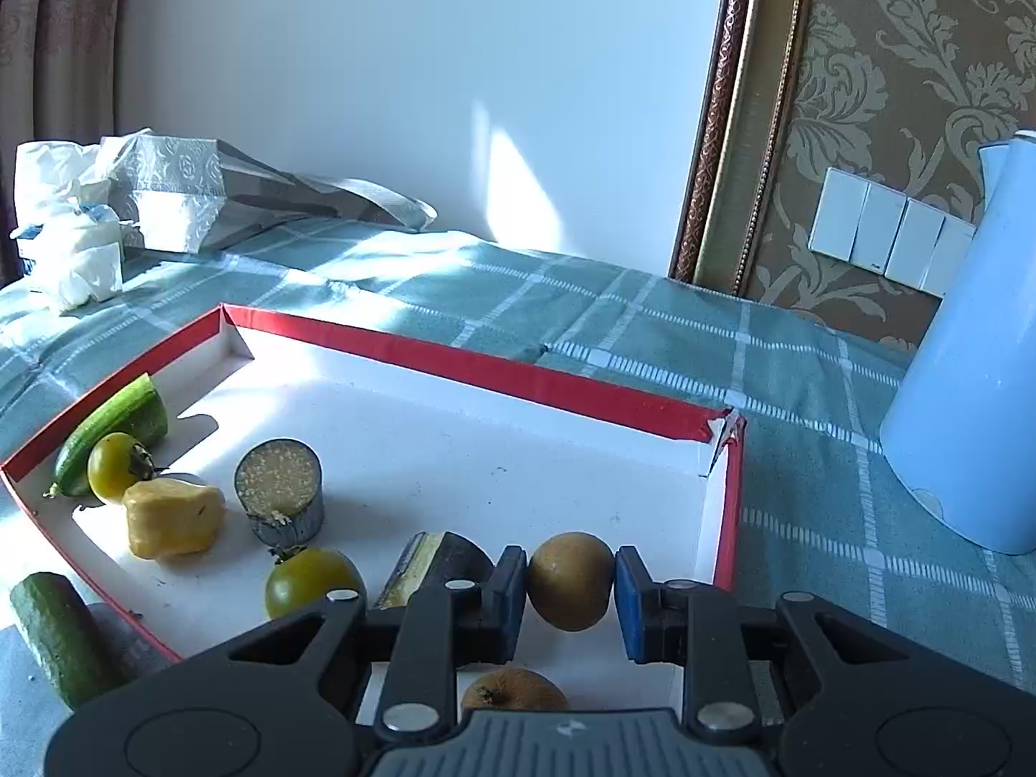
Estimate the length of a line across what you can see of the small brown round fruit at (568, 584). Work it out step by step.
Real size ~ 2.5 cm
Endpoints: (560, 628), (579, 532)
Apparent size = sqrt((579 - 560)**2 + (628 - 532)**2) = 98 px
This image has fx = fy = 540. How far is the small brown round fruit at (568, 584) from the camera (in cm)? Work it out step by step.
Depth = focal length * real size / apparent size = 540 * 2.5 / 98 = 13.8 cm
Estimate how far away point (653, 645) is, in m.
0.093
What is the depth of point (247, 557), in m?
0.183
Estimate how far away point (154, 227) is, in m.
0.422
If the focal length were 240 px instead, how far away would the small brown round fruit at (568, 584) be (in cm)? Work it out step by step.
Depth = focal length * real size / apparent size = 240 * 2.5 / 98 = 6.1 cm
